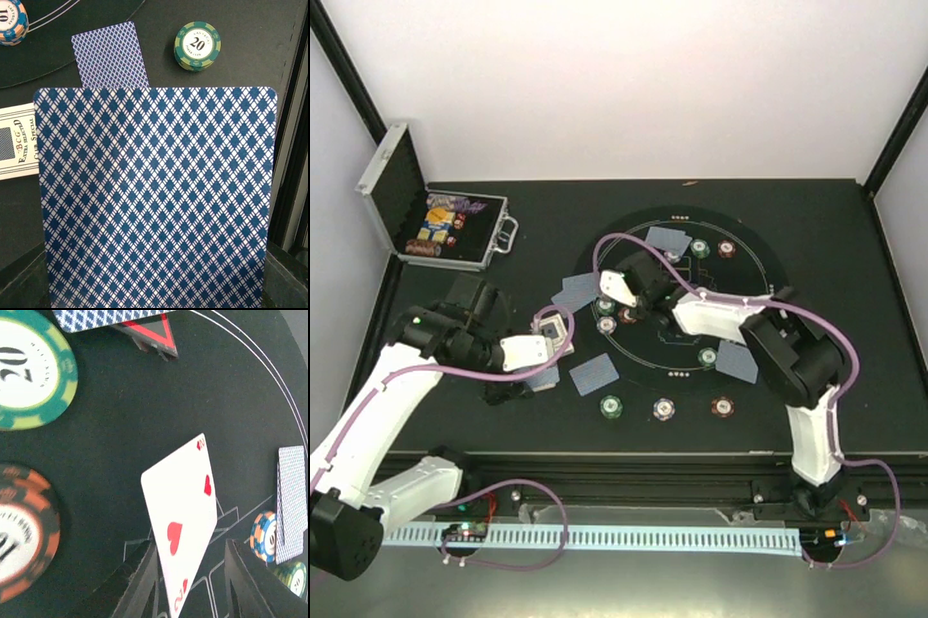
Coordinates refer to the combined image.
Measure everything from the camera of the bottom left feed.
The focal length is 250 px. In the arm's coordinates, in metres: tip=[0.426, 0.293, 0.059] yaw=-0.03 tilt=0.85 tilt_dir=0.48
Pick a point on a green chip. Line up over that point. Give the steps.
Green chip: at (21, 371)
Where the gripper would land: (132, 526)
Offset right in the picture ≈ -0.048 m
Offset up in the picture ≈ 0.065 m
Picture right, in the arm's axes = (cos(yaw), sin(yaw)) = (cos(-0.03), sin(-0.03)) = (1.000, -0.030)
Picture up, in the arm's axes = (-sin(yaw), cos(yaw)) = (0.030, 1.000)
Move = offset right × picture right + offset up × picture up = -0.048 × (1.000, -0.030) + 0.065 × (0.030, 1.000) = (-0.046, 0.066) m
New position = tip + move = (0.426, 0.293) + (-0.046, 0.066) = (0.380, 0.359) m
Length of the move = √((-0.046)² + 0.066²) = 0.080 m
Lined up to begin with (within 0.02 m)? 0.080 ≥ 0.02, so no
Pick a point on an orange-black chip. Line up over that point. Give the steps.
Orange-black chip: at (12, 531)
Where the gripper would land: (132, 526)
Offset right in the picture ≈ -0.052 m
Offset up in the picture ≈ 0.012 m
Picture right, in the arm's axes = (cos(yaw), sin(yaw)) = (cos(-0.03), sin(-0.03)) = (1.000, -0.030)
Picture up, in the arm's axes = (-sin(yaw), cos(yaw)) = (0.030, 1.000)
Move = offset right × picture right + offset up × picture up = -0.052 × (1.000, -0.030) + 0.012 × (0.030, 1.000) = (-0.052, 0.014) m
New position = tip + move = (0.426, 0.293) + (-0.052, 0.014) = (0.374, 0.307) m
Length of the move = √((-0.052)² + 0.014²) = 0.054 m
Lined up to begin with (within 0.02 m)? 0.054 ≥ 0.02, so no
